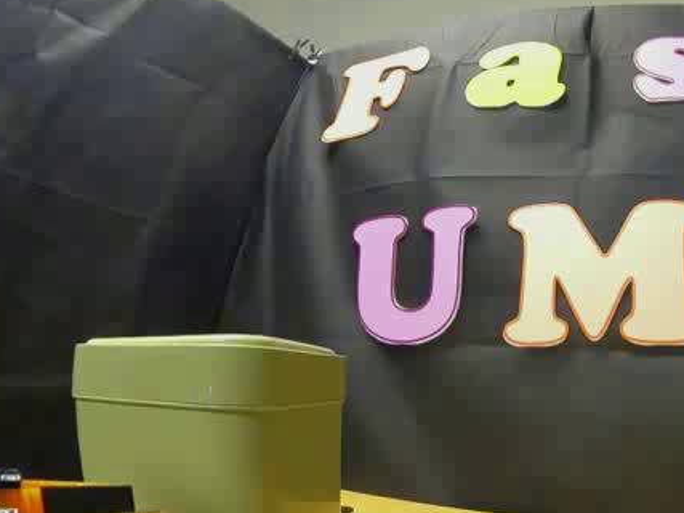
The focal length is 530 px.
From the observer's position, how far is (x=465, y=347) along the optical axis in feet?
3.19

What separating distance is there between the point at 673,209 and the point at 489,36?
75.8 cm

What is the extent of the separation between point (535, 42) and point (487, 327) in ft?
2.66

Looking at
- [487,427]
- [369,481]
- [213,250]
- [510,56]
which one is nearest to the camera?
[487,427]

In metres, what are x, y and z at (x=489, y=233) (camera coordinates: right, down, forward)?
(0.287, -0.056, 1.025)

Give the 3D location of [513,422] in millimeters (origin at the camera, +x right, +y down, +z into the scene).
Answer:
(306, 335, 861)

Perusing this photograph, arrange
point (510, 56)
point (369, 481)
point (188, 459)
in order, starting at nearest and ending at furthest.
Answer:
point (188, 459) < point (369, 481) < point (510, 56)

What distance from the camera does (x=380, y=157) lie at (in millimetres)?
1294

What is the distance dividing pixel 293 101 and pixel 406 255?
0.80 meters

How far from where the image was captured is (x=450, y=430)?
3.075ft

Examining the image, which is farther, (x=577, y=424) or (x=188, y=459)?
(x=577, y=424)

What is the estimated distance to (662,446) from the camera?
0.68m

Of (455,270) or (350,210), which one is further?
(350,210)

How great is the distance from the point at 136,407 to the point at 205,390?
7.0 centimetres

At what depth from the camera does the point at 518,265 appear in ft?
3.15

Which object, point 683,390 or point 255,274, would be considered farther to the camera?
point 255,274

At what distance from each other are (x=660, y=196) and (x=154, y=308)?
1114mm

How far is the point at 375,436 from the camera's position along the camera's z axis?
3.441 ft

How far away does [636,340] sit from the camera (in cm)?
76.8

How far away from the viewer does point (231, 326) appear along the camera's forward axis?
137.4cm

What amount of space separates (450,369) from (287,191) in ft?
2.44

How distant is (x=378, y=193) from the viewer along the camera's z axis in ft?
4.11

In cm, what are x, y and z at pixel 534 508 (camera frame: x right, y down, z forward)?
(32.7, 50.3, 78.2)
